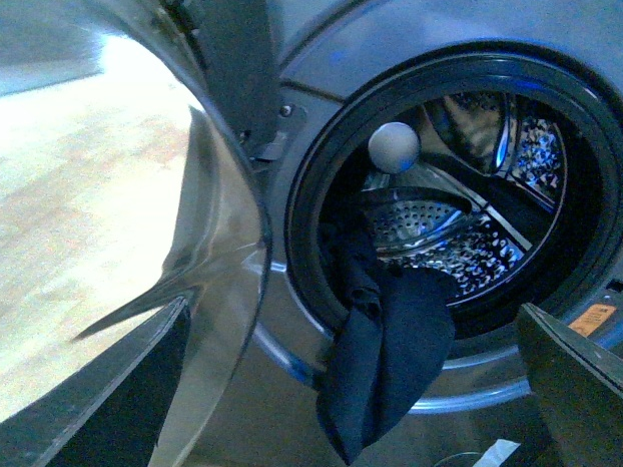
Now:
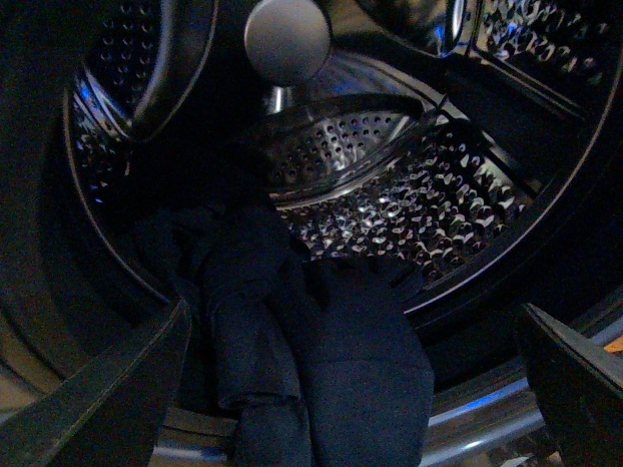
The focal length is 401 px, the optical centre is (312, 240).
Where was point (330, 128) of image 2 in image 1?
[405, 208]
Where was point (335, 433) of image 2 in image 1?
[395, 336]
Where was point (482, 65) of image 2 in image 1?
[516, 186]
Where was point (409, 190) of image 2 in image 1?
[453, 258]
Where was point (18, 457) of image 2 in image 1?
on the gripper
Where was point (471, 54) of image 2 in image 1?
[508, 178]
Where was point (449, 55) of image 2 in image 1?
[493, 176]
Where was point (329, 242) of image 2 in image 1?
hidden
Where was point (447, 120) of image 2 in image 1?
[488, 218]
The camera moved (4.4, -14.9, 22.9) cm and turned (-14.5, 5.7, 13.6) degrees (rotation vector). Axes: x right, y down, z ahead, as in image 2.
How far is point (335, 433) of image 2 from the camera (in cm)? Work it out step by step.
In image 1: (395, 336)
Lens distortion: small
Corrected for the turn = (395, 336) rotated by (14.5, -5.7, -13.6) degrees = (361, 216)
Disparity in y = 216 - 433 = -217 px
Pixels from centre = 216 - 240 = -24 px
Depth = (focal length * move down - pixels from centre * move ahead) / disparity = (401 * (-14.9) - (-24) * 22.9) / (-217) = (-5974.9 - (-549.6)) / (-217) = -5425.3 / (-217) = 25.0 cm
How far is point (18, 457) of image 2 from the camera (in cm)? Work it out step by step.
In image 1: it moves with the camera, so can't triangulate
Depth: about 5.6 cm
